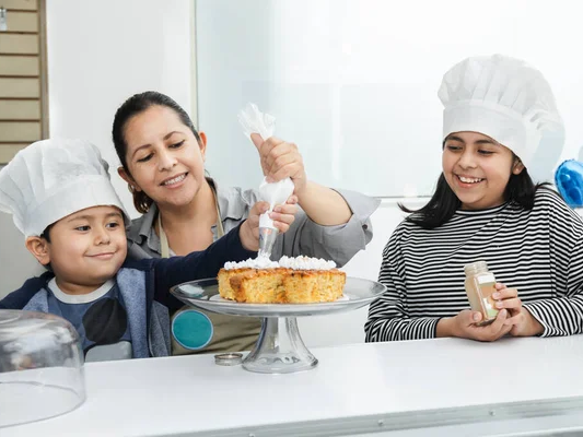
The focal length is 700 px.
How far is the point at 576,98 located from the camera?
297 centimetres

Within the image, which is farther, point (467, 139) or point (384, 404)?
point (467, 139)

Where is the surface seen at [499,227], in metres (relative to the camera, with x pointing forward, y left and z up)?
(1.45, -0.43, -0.02)

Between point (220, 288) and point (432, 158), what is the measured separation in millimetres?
1997

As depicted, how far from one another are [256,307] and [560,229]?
790mm

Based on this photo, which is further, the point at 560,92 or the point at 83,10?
the point at 560,92

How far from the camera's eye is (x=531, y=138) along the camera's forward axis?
1.42 m

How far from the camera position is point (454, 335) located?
1.15m

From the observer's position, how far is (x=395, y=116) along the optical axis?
110 inches

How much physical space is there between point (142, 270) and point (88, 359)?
8.0 inches

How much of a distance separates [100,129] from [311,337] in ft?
3.59

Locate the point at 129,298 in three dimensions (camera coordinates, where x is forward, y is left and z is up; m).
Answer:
(1.31, 0.30, -0.15)

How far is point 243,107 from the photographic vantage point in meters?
2.60

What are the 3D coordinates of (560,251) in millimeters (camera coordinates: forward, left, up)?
(1359, -528, -65)

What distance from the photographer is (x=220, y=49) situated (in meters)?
2.58

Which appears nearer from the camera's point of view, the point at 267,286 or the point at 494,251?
the point at 267,286

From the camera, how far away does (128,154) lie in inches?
62.8

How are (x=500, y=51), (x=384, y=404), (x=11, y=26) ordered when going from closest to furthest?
(x=384, y=404) < (x=11, y=26) < (x=500, y=51)

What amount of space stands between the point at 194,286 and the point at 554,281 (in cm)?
73

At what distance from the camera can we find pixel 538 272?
4.51 ft

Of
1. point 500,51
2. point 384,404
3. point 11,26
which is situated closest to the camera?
point 384,404

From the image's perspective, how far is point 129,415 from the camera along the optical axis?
0.75 meters

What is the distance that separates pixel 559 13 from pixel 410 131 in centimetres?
83
